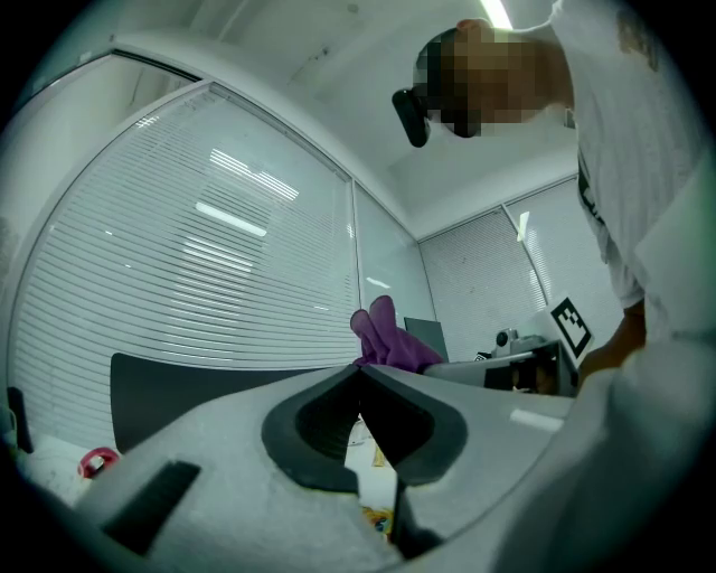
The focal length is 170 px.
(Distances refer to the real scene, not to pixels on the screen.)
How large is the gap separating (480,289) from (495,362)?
6.267 ft

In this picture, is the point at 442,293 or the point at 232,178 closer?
the point at 232,178

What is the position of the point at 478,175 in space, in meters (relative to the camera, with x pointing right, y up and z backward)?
(1.659, 1.534, -1.813)

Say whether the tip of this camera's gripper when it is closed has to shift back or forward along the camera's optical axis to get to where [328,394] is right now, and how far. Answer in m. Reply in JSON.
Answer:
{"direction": "back", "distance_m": 0.037}

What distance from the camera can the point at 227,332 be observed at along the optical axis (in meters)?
0.40

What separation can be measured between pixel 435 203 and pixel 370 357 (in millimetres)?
2624

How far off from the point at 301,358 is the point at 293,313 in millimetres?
161

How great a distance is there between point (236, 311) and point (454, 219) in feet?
7.88

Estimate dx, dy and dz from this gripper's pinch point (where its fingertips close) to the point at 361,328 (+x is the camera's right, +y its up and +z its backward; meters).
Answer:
(-0.006, 0.015, -0.035)

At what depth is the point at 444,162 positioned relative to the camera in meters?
2.16

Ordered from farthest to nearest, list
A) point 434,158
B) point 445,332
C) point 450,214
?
point 434,158 → point 450,214 → point 445,332

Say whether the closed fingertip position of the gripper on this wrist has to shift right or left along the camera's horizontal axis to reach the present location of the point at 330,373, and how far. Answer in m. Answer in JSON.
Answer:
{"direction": "left", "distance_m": 0.025}

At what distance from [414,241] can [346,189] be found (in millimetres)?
1287

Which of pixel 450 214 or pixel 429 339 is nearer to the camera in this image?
pixel 429 339

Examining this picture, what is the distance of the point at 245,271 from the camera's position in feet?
1.61

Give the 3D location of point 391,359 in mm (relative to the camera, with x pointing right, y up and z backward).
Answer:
(25, -59, -125)

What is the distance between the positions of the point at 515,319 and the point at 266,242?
207.6 cm

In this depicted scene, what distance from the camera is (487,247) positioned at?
1628mm

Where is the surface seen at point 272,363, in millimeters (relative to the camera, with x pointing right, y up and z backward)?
(-269, -243, -463)

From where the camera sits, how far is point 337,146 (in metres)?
1.36

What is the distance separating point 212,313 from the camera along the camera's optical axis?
1.239 feet

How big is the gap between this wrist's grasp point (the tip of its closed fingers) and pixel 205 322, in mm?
493

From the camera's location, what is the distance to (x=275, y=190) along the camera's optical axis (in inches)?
26.66

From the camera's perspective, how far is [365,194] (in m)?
1.46

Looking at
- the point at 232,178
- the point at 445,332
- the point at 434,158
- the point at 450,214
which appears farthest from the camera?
the point at 434,158

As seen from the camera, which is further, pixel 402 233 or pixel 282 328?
pixel 402 233

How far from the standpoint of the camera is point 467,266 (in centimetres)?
174.5
